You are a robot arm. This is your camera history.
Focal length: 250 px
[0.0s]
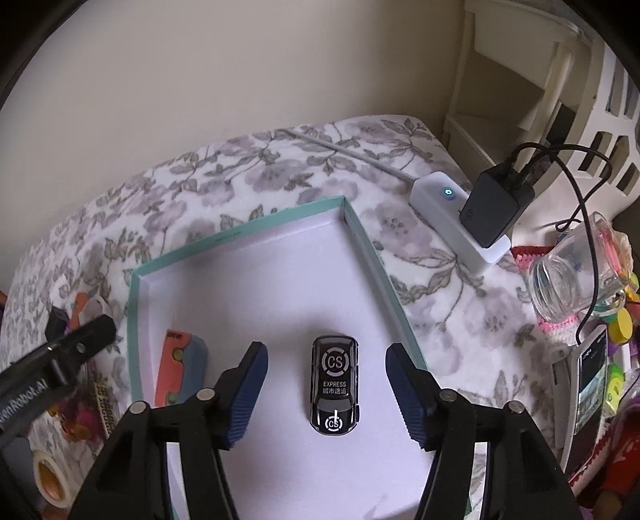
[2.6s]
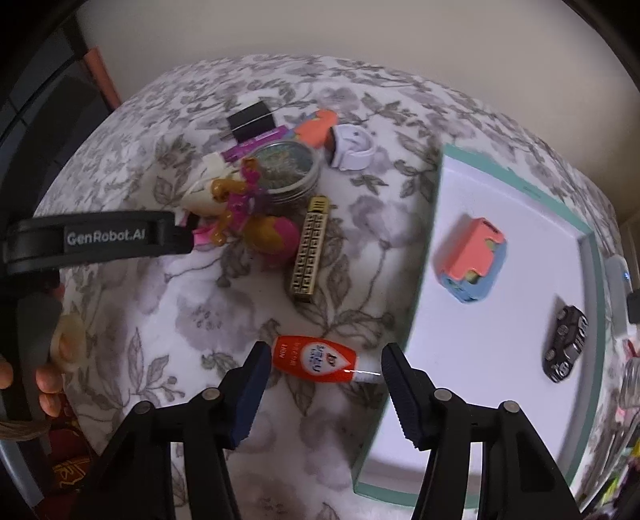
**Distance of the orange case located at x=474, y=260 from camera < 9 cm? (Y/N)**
N

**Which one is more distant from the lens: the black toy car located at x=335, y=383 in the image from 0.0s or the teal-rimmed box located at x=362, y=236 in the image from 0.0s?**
The teal-rimmed box

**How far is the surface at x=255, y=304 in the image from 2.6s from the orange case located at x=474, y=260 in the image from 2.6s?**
16.7 cm

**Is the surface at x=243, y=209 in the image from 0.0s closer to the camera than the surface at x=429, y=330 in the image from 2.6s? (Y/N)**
N

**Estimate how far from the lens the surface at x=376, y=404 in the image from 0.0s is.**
16.5 cm

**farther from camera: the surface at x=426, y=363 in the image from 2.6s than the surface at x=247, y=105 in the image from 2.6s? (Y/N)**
N

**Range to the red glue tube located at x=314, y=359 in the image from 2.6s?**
14.4 cm

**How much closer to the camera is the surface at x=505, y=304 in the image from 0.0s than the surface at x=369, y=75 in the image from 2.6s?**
10.6 cm

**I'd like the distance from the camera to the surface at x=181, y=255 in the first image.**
21.0 cm

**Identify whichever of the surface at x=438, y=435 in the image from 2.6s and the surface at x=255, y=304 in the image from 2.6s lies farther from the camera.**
The surface at x=255, y=304 in the image from 2.6s

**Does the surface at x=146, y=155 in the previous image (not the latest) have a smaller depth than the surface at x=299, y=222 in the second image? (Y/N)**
N

